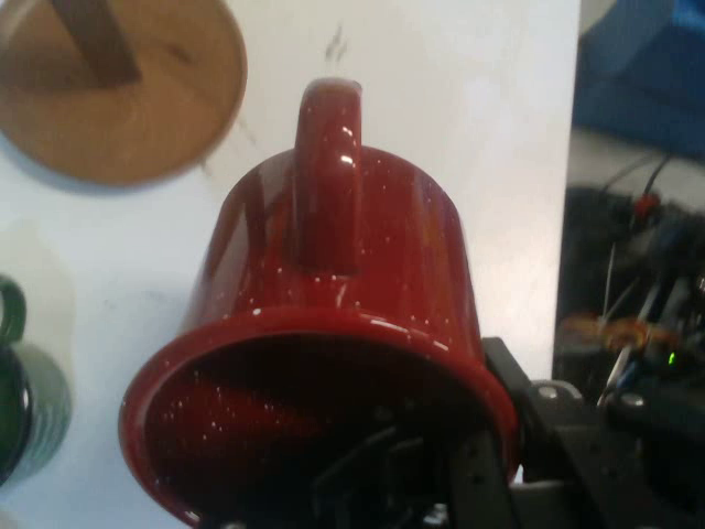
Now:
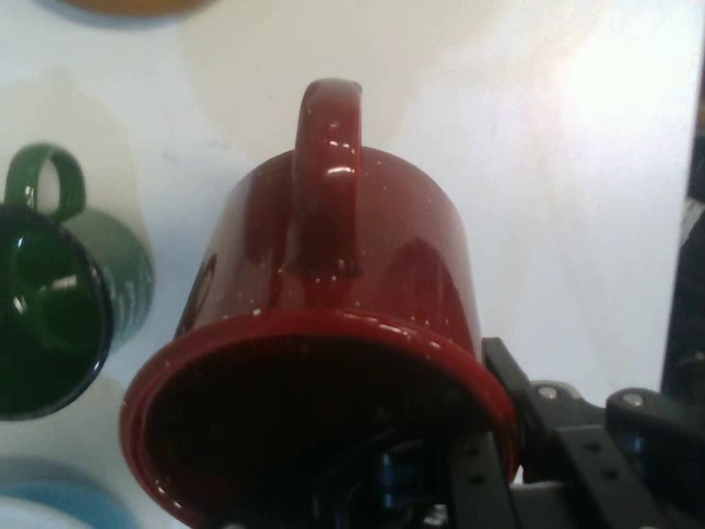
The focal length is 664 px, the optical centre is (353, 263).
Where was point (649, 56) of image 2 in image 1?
[512, 255]
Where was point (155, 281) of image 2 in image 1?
[73, 415]
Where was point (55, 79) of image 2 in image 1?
[20, 230]
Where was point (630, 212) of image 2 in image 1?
hidden
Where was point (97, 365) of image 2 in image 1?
[6, 472]
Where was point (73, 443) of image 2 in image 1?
out of view
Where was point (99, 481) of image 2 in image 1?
out of view
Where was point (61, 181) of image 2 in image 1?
[5, 307]
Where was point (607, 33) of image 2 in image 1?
[479, 235]
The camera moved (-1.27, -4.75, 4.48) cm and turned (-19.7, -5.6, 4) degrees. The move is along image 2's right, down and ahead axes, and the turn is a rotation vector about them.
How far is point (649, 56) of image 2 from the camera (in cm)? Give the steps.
Match in image 1: (512, 255)
Lens distortion: small
Without the rotation = (512, 255) rotated by (19.7, 5.6, -4) degrees = (588, -3)
Disparity in x = 588 - 649 = -61 px
Pixels from centre = 588 - 353 = 235 px
Depth = (focal length * move right - pixels from centre * move ahead) / disparity = (664 * (-1.27) - 235 * 4.48) / (-61) = (-843.28 - 1052.8) / (-61) = -1896.08 / (-61) = 31.1 cm
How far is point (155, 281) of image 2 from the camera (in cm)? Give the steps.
Match in image 1: (73, 415)
Lens distortion: small
Without the rotation = (73, 415) rotated by (19.7, 5.6, -4) degrees = (155, 198)
Disparity in y = 198 - 281 = -83 px
Pixels from centre = 198 - 263 = -65 px
Depth = (focal length * move down - pixels from centre * move ahead) / disparity = (664 * (-4.75) - (-65) * 4.48) / (-83) = (-3154 - (-291.2)) / (-83) = -2862.8 / (-83) = 34.5 cm
